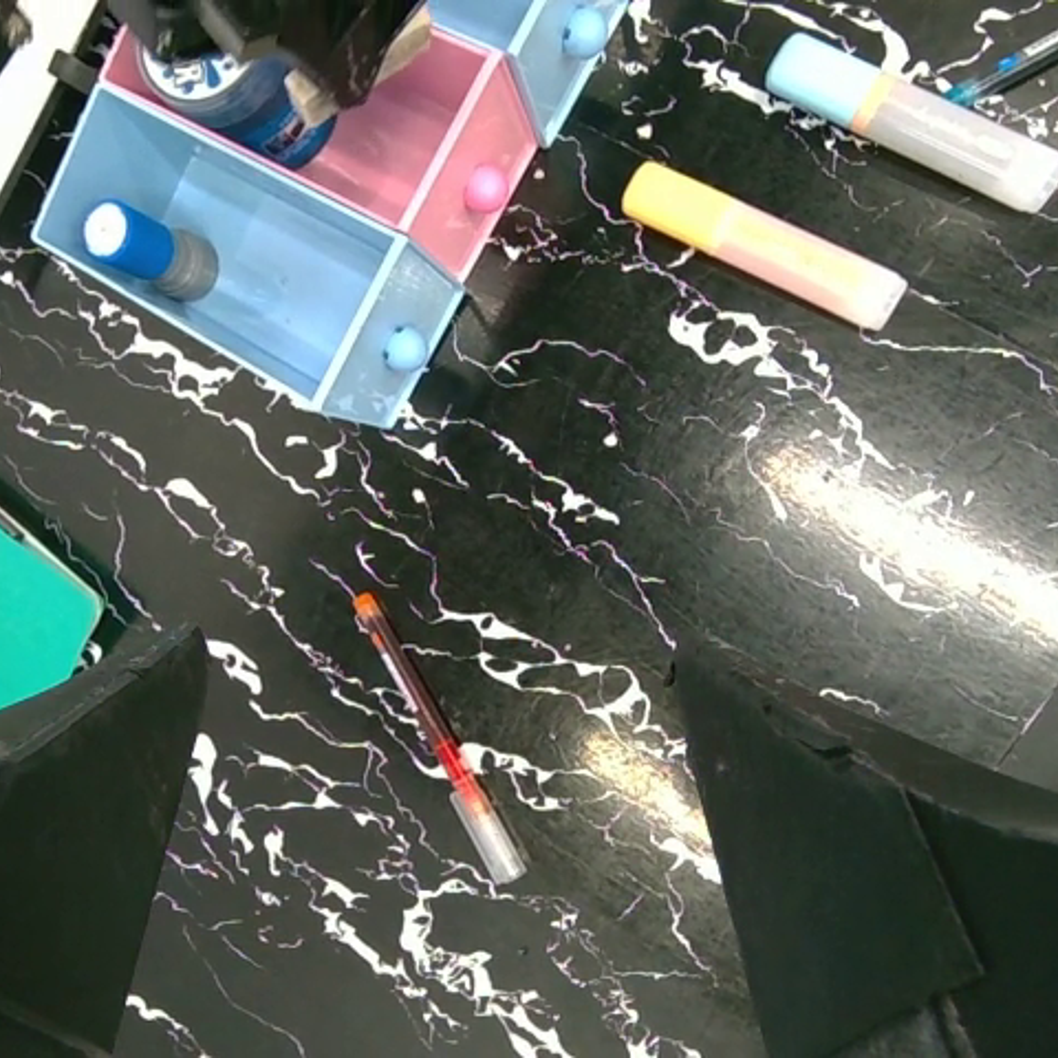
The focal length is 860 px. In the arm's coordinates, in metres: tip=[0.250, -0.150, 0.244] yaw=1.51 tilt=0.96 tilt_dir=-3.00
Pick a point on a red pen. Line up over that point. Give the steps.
Red pen: pixel (503, 860)
Spot straight below the gripper: (594, 616)
Error right in the picture: about -0.039 m
Error up in the picture: about -0.107 m
Picture right, in the arm's axes = (cos(yaw), sin(yaw)) = (cos(1.51), sin(1.51)) = (0.061, 0.998)
Picture up, in the arm's axes = (-sin(yaw), cos(yaw)) = (-0.998, 0.061)
Move = error right * picture right + error up * picture up = -0.039 * (0.061, 0.998) + (-0.107) * (-0.998, 0.061) = (0.104, -0.045) m
Goal = tip + move = (0.250, -0.150) + (0.104, -0.045) = (0.354, -0.195) m
Length of the move = sqrt(0.104^2 + (-0.045)^2) = 0.113 m
Lined up before the move (within 0.02 m)? 0.113 >= 0.02, so no
